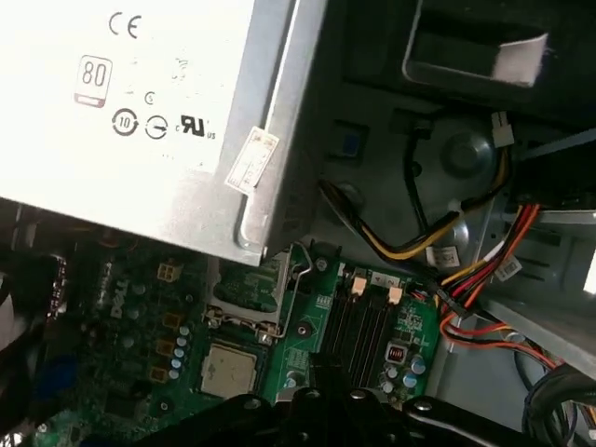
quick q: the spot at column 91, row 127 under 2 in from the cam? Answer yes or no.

No.

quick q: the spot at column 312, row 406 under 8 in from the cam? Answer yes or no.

Yes.

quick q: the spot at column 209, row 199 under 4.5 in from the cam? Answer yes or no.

Yes.

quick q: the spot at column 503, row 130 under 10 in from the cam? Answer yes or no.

Yes.

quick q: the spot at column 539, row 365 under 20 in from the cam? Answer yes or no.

Yes.

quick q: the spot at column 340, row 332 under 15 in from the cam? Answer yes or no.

Yes.

